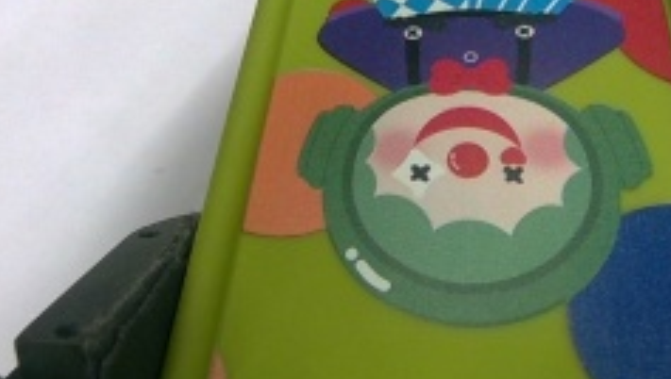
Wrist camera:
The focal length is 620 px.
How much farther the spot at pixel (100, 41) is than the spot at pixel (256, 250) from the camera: 12.4 centimeters.
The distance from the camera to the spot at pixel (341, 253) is 7.1 centimeters.
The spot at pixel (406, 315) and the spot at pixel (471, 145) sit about 2.4 centimeters from each other.
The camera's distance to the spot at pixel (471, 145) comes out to 7.6 centimeters.
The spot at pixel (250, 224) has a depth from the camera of 7.6 centimeters.
